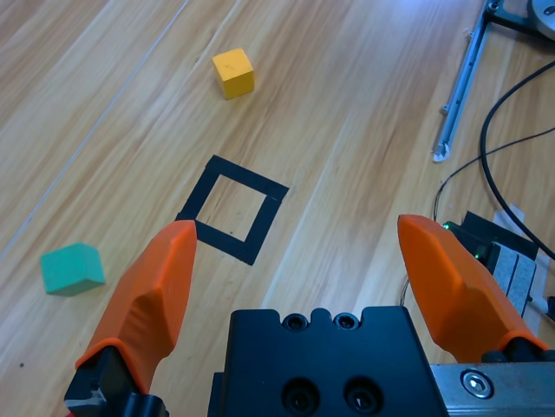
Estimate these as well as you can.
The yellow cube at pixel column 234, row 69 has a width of 43 mm.
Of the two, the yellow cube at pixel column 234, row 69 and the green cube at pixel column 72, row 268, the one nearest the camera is the green cube.
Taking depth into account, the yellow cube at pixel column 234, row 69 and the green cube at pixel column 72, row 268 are 283 mm apart.
